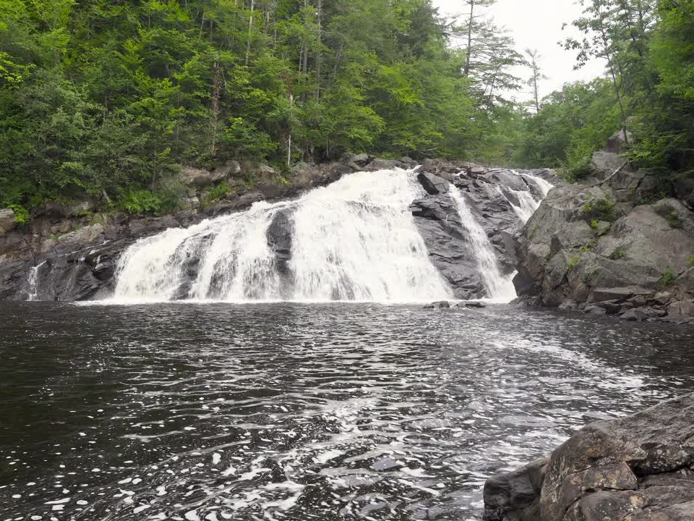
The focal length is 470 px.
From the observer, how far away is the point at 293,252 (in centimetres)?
2723

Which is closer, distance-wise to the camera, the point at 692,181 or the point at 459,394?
the point at 459,394

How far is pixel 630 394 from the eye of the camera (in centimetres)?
891

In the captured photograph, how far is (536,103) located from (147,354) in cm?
8138

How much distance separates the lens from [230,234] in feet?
92.0

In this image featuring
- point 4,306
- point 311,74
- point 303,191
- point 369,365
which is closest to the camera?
point 369,365

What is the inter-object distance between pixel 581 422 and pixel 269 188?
31985 mm

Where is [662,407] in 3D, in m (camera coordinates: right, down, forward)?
(3.06, 1.43, 4.59)

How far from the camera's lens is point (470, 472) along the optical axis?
5800mm

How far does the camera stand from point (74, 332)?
48.8ft

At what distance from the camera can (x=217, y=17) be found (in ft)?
128

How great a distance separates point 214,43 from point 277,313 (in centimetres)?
2865

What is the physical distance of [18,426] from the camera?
23.5ft

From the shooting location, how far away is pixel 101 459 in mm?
6077

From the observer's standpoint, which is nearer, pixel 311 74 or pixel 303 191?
pixel 303 191

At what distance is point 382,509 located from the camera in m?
4.93

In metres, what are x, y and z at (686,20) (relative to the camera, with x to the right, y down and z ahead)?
(15.66, -11.06, 21.82)

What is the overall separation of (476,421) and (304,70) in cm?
4135

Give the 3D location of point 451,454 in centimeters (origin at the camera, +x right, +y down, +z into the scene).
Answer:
(139, 258, 632)

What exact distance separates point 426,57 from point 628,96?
88.4 ft

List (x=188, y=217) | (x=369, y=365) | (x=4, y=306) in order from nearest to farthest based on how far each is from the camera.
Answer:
(x=369, y=365) → (x=4, y=306) → (x=188, y=217)

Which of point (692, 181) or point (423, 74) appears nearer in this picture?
point (692, 181)

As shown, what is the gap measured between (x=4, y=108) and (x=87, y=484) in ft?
107
